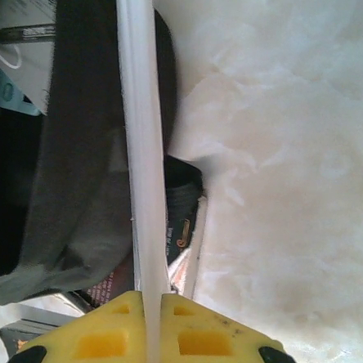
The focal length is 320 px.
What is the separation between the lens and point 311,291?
198mm

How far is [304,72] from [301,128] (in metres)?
0.032

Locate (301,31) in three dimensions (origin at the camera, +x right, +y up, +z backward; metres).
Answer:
(0.070, 0.088, -0.196)

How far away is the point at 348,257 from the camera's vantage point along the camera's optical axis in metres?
0.186

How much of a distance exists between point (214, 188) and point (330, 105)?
0.089 metres

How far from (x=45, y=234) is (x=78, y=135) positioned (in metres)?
0.060

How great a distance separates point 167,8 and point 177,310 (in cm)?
23.8

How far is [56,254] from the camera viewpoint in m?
0.207

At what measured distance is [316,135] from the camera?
0.635 feet

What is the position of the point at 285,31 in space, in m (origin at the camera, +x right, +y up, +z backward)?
(0.062, 0.090, -0.201)

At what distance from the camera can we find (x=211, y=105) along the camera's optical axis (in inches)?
9.12

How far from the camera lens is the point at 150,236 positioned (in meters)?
0.089

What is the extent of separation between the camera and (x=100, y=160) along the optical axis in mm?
191

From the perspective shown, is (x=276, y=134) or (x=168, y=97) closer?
(x=276, y=134)

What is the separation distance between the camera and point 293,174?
0.201 metres

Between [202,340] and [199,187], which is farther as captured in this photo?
[199,187]

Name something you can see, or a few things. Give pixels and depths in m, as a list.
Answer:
- thin white booklet (138, 113): 0.080 m

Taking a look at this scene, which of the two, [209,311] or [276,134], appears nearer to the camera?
[209,311]
